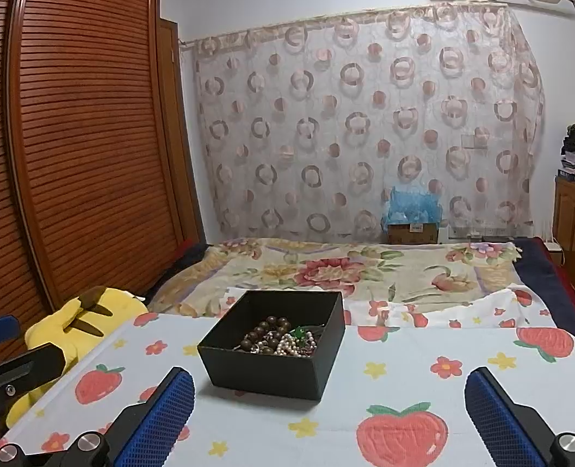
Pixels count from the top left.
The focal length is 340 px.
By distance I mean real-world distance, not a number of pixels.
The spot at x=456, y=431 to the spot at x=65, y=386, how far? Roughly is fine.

49 cm

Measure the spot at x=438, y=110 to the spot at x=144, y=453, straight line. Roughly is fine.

217 cm

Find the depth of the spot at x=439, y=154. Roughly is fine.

191 cm

